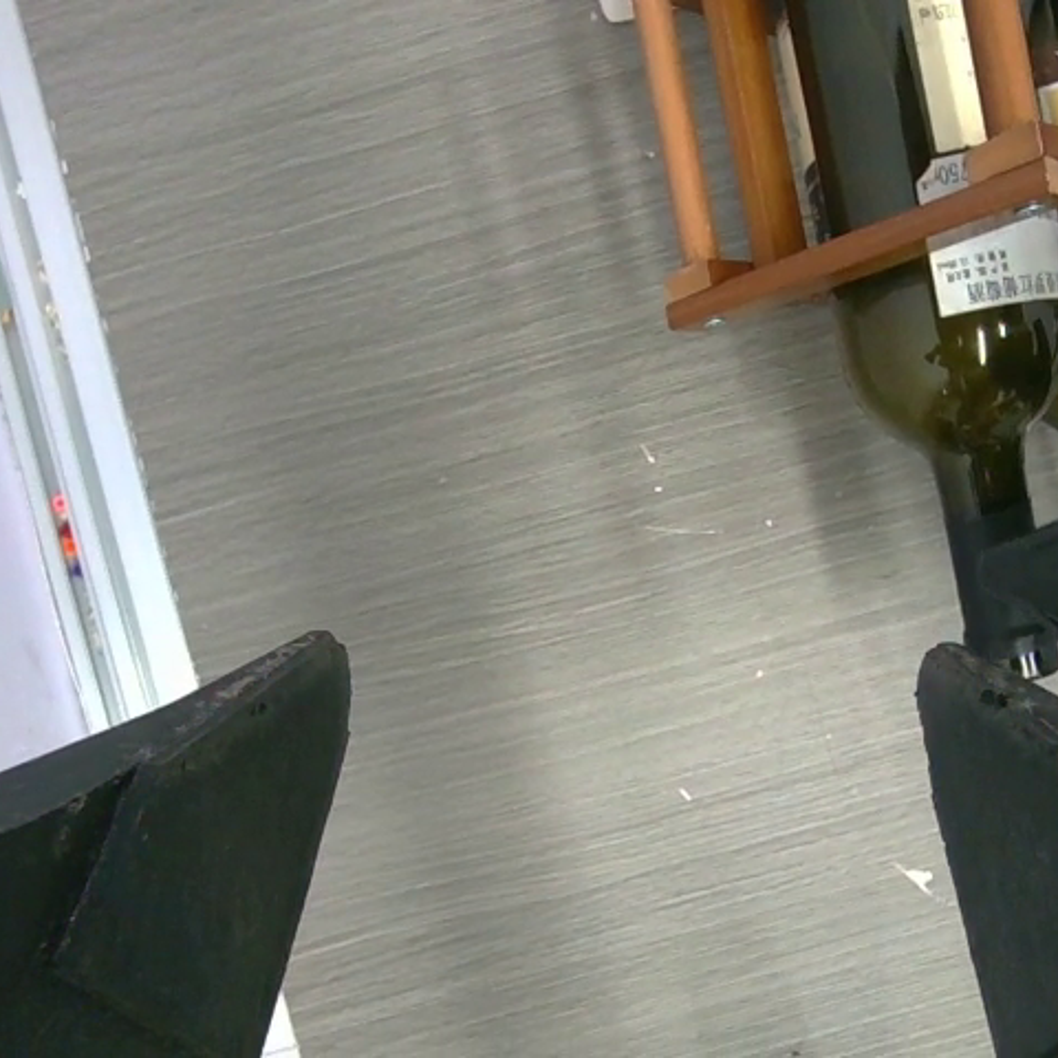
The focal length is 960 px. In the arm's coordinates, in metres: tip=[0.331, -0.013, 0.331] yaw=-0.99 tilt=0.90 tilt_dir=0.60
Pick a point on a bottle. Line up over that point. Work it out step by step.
Bottle: pixel (959, 318)
Going straight down, the gripper lands at: (657, 588)
Error right in the image ≈ 0.091 m
Error up in the image ≈ 0.085 m
Image right, in the arm's axes = (cos(yaw), sin(yaw)) = (cos(-0.99), sin(-0.99)) = (0.549, -0.836)
Image up, in the arm's axes = (-sin(yaw), cos(yaw)) = (0.836, 0.549)
Move = error right × image right + error up × image up = 0.091 × (0.549, -0.836) + 0.085 × (0.836, 0.549) = (0.121, -0.029) m
Target = tip + move = (0.331, -0.013) + (0.121, -0.029) = (0.452, -0.042) m
Length of the move = √(0.121² + (-0.029)²) = 0.124 m
Already lined up (within 0.02 m)? 0.124 ≥ 0.02, so no
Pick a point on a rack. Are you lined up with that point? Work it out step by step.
Rack: pixel (1045, 164)
Going straight down, the gripper lands at: (657, 588)
Error right in the image ≈ 0.094 m
Error up in the image ≈ 0.107 m
Image right, in the arm's axes = (cos(yaw), sin(yaw)) = (cos(-0.99), sin(-0.99)) = (0.549, -0.836)
Image up, in the arm's axes = (-sin(yaw), cos(yaw)) = (0.836, 0.549)
Move = error right × image right + error up × image up = 0.094 × (0.549, -0.836) + 0.107 × (0.836, 0.549) = (0.141, -0.020) m
Target = tip + move = (0.331, -0.013) + (0.141, -0.020) = (0.472, -0.033) m
Length of the move = √(0.141² + (-0.020)²) = 0.142 m
Lined up (within 0.02 m)? 0.142 ≥ 0.02, so no
